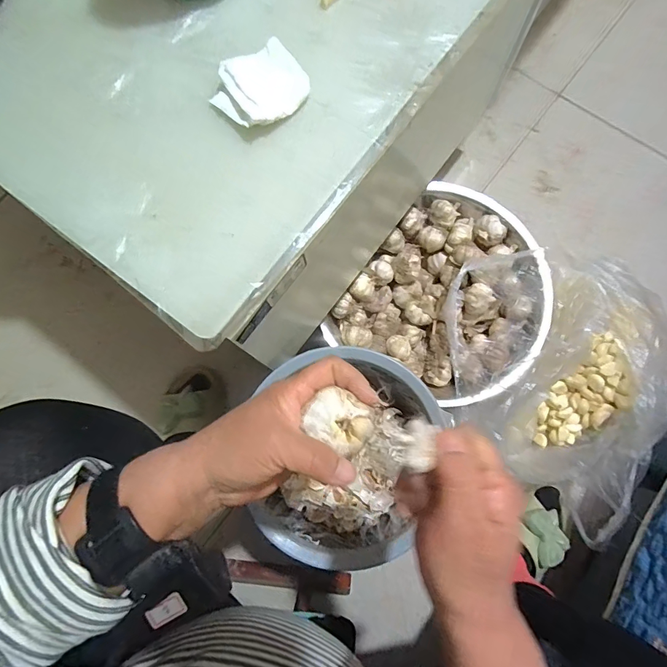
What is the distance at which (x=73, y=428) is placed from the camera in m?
0.323

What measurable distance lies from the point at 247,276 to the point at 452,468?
0.205 m

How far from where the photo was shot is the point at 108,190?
327 millimetres

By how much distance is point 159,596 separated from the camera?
0.240m

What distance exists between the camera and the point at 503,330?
2.116ft

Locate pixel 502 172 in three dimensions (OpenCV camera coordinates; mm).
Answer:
(338, -322, 795)

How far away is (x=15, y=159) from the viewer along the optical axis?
1.119 ft

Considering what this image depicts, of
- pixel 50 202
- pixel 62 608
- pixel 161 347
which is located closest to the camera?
pixel 62 608

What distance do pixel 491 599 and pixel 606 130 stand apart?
959 millimetres

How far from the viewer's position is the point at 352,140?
340 mm

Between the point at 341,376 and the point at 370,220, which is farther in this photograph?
the point at 370,220

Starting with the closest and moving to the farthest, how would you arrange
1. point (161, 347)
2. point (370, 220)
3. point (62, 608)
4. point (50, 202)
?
1. point (62, 608)
2. point (50, 202)
3. point (370, 220)
4. point (161, 347)

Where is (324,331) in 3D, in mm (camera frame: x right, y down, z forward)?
(-14, -2, 632)

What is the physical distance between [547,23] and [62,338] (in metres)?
1.192

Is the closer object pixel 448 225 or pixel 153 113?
pixel 153 113

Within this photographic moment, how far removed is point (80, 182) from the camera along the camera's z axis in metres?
0.327

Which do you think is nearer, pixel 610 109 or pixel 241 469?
pixel 241 469

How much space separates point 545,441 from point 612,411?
11.5 cm

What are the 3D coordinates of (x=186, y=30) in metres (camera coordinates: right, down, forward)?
(-0.133, -0.275, 0.360)

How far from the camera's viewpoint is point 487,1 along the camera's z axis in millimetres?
363

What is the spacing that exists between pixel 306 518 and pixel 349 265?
1.342 feet

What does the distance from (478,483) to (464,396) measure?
0.407 metres

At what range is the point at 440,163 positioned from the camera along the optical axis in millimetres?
632
